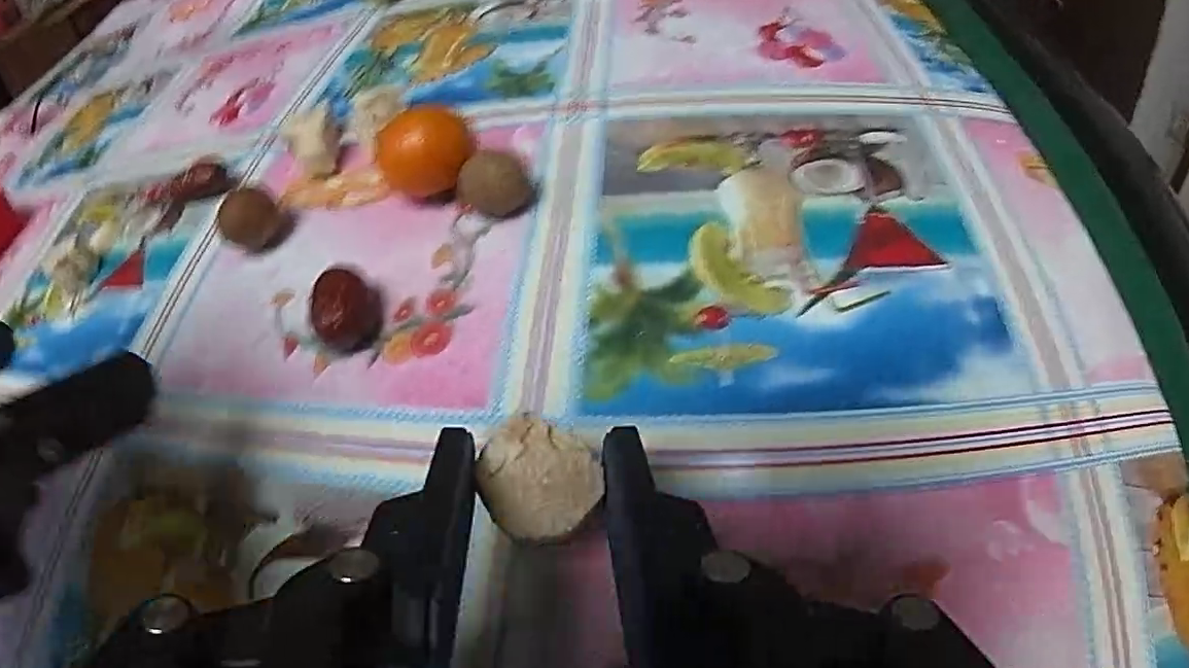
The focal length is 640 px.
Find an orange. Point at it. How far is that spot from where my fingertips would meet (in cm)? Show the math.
Where the fingertips would meet: at (538, 464), depth ≈ 12.9 cm
Orange: at (423, 147), depth ≈ 20.2 cm
Ahead = object depth - fingertip depth = 20.2 - 12.9 = 7.3 cm
Right of the fingertips ≈ -3.7 cm
Down from the fingertips ≈ -8.3 cm
Distance = √(ahead² + right² + down²) = √(7.3² + (-3.7)² + (-8.3)²) = 11.7 cm
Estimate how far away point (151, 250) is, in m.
0.240
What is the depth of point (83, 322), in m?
0.219
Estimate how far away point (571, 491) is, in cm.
11.1
